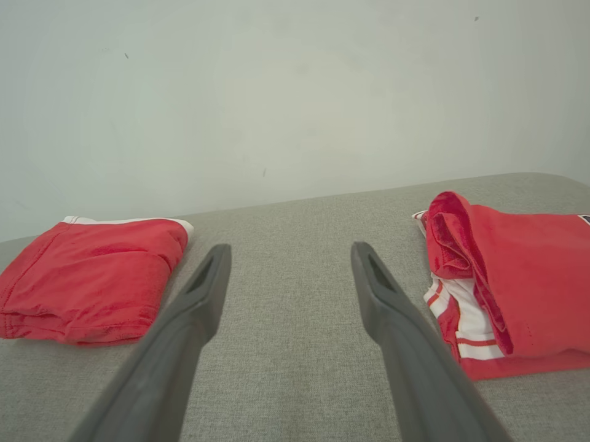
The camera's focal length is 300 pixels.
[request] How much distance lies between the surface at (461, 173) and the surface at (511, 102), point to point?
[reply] It comes to 139 mm.
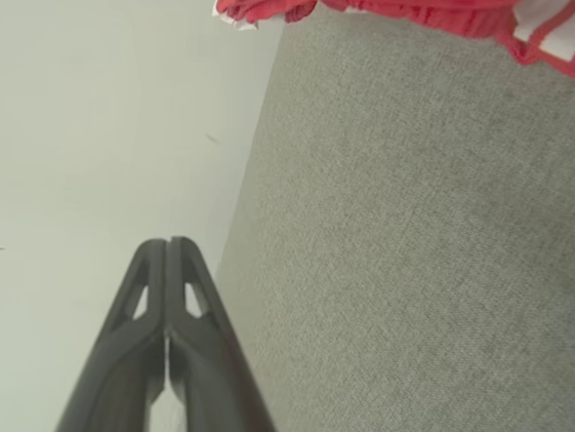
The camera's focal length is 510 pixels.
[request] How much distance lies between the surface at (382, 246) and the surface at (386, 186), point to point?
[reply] It comes to 29 mm.
